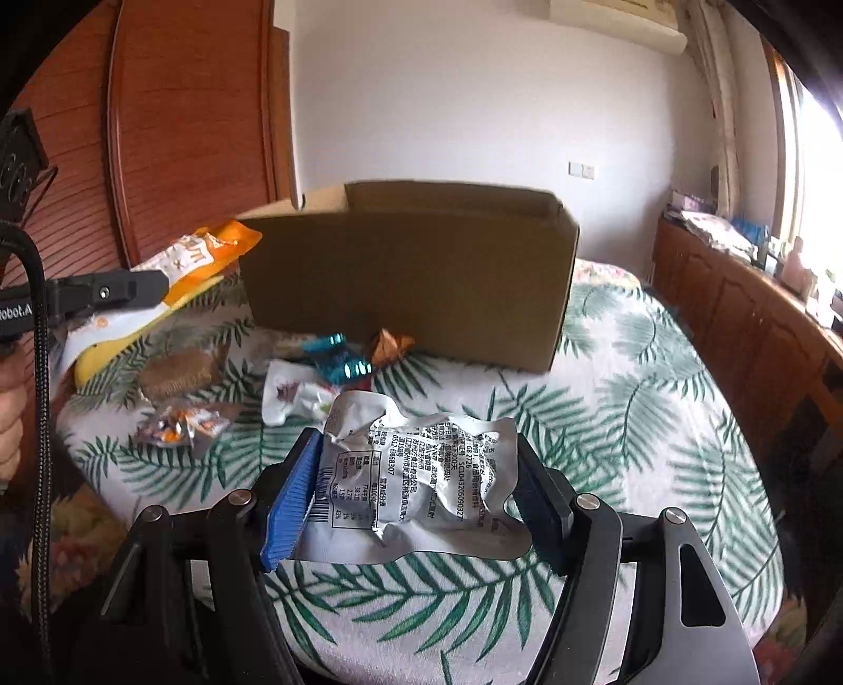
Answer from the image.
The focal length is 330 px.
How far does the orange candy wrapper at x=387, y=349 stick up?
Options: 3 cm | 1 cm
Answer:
3 cm
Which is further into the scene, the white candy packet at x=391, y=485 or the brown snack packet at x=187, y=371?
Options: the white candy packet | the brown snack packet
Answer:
the brown snack packet
